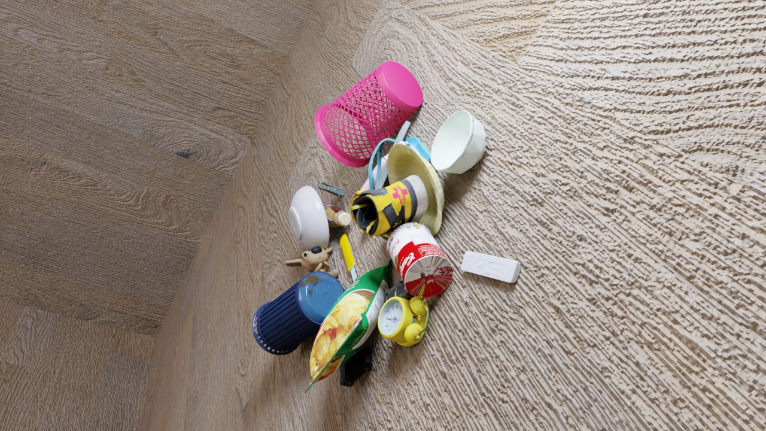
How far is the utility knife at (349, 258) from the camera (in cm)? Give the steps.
Opposite edges: (342, 234), (355, 282)
True span parallel to the image plane ≈ 11.8 cm
Apparent span = √((355 − 342)² + (282 − 234)²) = 50 px
Focal length ≈ 550 px
Distance from the camera = focal length × true span ÷ apparent span = 550 × 11.8 ÷ 50 = 129.8 cm
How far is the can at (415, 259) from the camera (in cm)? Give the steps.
Opposite edges: (403, 224), (438, 294)
True span parallel to the image plane ≈ 13.8 cm
Apparent span = √((438 − 403)² + (294 − 224)²) = 78 px
Distance from the camera = focal length × true span ÷ apparent span = 550 × 13.8 ÷ 78 = 97.3 cm
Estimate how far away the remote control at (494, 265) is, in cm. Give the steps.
Opposite edges: (462, 259), (519, 273)
True span parallel to the image plane ≈ 9.0 cm
Apparent span = √((519 − 462)² + (273 − 259)²) = 59 px
Distance from the camera = focal length × true span ÷ apparent span = 550 × 9.0 ÷ 59 = 83.9 cm
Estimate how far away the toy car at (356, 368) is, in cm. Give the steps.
Opposite edges: (340, 383), (372, 351)
True span parallel to the image plane ≈ 9.0 cm
Apparent span = √((372 − 340)² + (383 − 351)²) = 45 px
Distance from the camera = focal length × true span ÷ apparent span = 550 × 9.0 ÷ 45 = 110.0 cm
